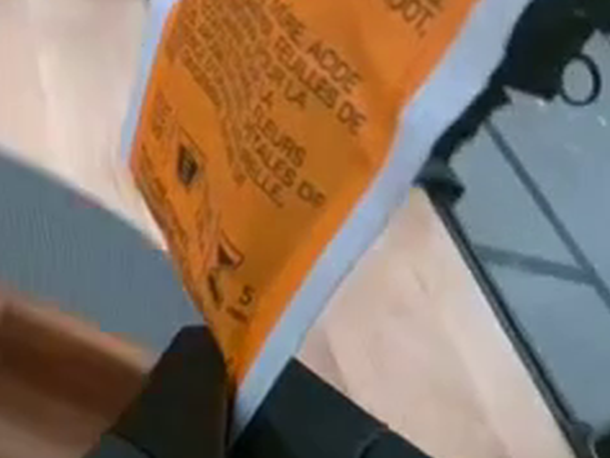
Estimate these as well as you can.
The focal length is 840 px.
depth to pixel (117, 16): 22.2 inches
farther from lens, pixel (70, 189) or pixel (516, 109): Pixel (516, 109)
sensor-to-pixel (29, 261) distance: 14.3 inches
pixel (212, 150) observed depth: 4.0 inches
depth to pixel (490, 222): 100.7 inches
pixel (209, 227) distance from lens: 4.0 inches
